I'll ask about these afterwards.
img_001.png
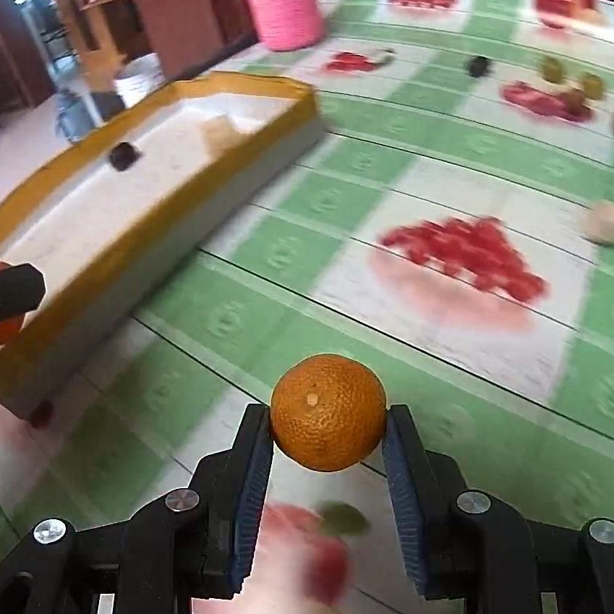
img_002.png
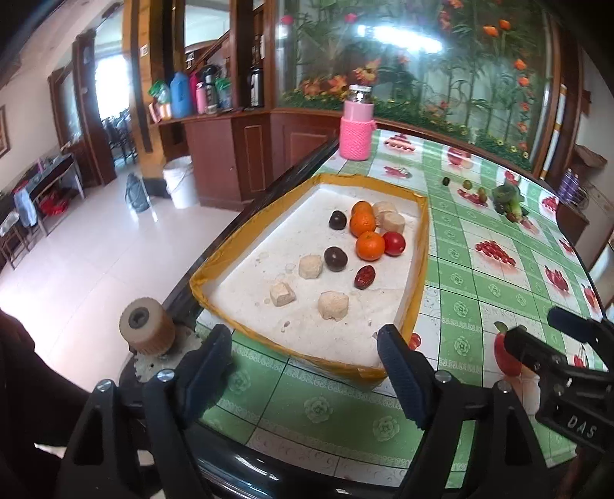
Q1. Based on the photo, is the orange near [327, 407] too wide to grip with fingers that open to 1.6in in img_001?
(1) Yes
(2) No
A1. (2)

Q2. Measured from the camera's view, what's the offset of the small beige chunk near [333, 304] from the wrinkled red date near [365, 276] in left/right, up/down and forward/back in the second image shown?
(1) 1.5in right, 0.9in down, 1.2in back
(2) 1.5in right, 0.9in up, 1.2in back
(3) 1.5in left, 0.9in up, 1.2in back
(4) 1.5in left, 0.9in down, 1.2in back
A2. (4)

